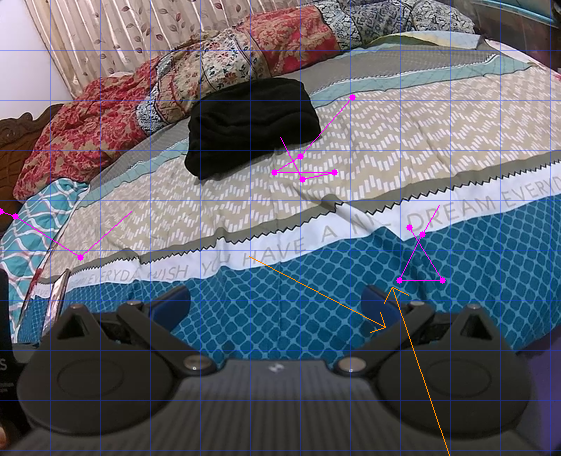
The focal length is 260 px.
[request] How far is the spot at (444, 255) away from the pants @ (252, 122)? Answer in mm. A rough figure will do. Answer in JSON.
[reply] {"answer_mm": 308}
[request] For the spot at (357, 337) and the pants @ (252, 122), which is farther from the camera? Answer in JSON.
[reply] {"answer": "pants @ (252, 122)"}
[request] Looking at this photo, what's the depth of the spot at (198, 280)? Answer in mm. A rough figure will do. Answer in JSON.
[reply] {"answer_mm": 269}
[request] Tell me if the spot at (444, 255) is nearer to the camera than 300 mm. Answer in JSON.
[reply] {"answer": true}
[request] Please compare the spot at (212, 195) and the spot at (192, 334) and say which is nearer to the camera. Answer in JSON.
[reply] {"answer": "spot at (192, 334)"}
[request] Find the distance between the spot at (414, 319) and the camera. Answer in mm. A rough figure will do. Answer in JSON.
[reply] {"answer_mm": 74}
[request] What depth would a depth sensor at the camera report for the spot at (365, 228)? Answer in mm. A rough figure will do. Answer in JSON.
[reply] {"answer_mm": 220}
